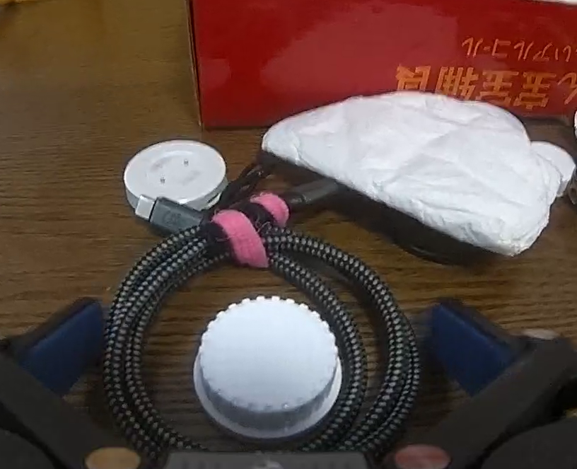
what depth is the white ribbed cap at <269, 369> at
5.2 inches
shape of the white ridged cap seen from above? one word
Round
What's the camera's distance to the white crumpled pouch at <421, 164>?
7.4 inches
How far away from the viewer does the box at <414, 58> sit?
8.5 inches
Which lies at a shorter distance from the camera: the round white puck at <173, 178> or the pink strap at <244, 228>?
The pink strap
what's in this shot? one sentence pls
A wooden tabletop with a coiled braided cable, two round white plastic pieces, a crumpled white item and a red box behind, with gripper fingers at the bottom edge.
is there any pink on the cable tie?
Yes, it's pink
